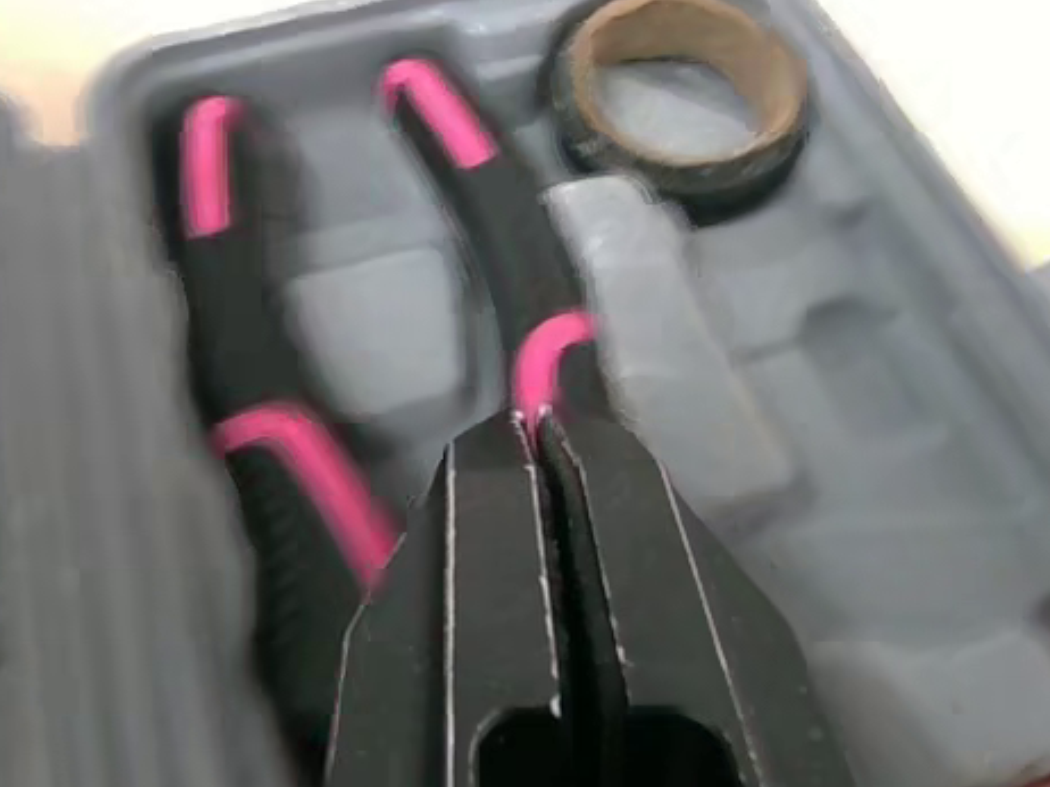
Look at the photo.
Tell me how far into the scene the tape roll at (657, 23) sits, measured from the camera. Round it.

Approximately 14 cm.

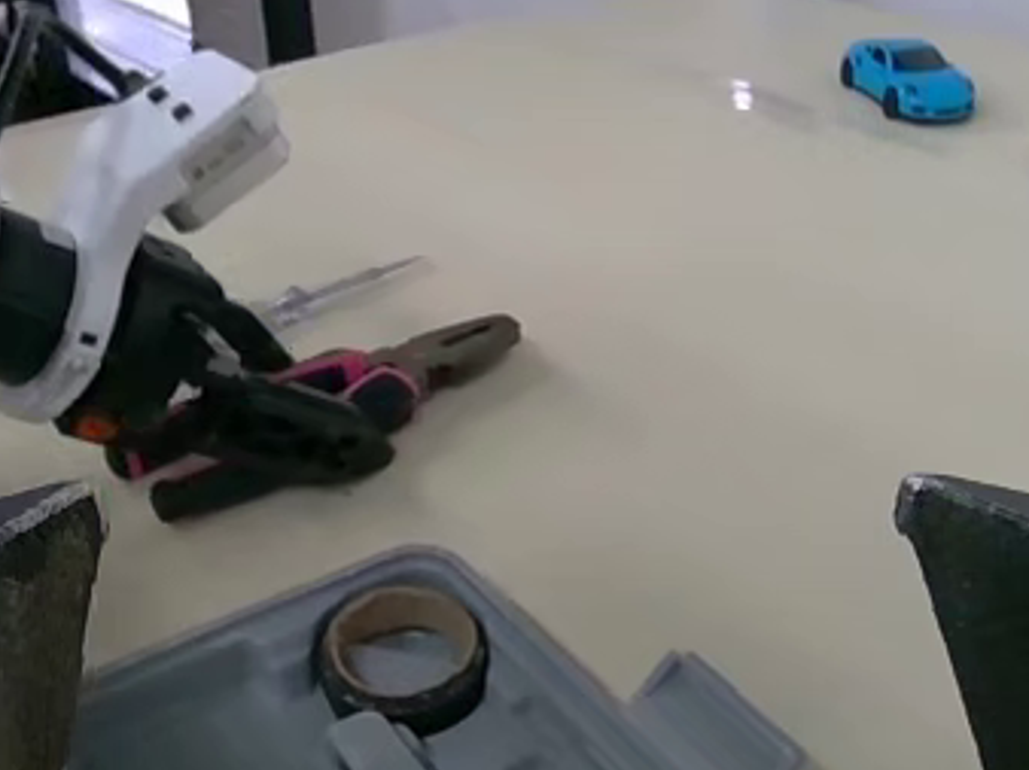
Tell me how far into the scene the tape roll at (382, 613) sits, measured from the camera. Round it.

Approximately 30 cm.

